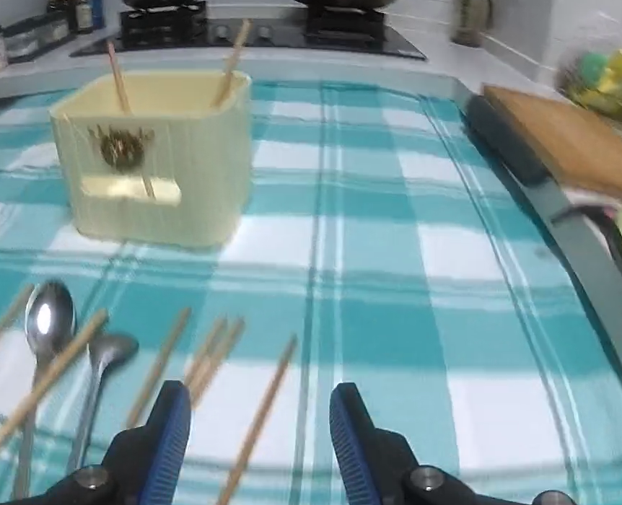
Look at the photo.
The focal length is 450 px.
what is distance of the spot at pixel 29,321 to the camera
Options: 27 centimeters | 6 centimeters | 13 centimeters
27 centimeters
How far off is the spot at pixel 29,321 from the spot at pixel 540,124?
Options: 59 centimeters | 31 centimeters
59 centimeters
With the spot at pixel 568,215 as zero, what's the depth of the spot at pixel 540,124?
Options: 13 centimeters | 25 centimeters
13 centimeters
Which one is more distant from the lens: the spot at pixel 327,502 or the spot at pixel 383,407?
Options: the spot at pixel 383,407 | the spot at pixel 327,502
the spot at pixel 383,407
Check whether the spot at pixel 528,388 lies at a greater depth than the spot at pixel 243,224.
Options: No | Yes
No
Between the spot at pixel 568,215 and the spot at pixel 243,224, what's the distance?
Options: 49 centimeters | 31 centimeters
31 centimeters
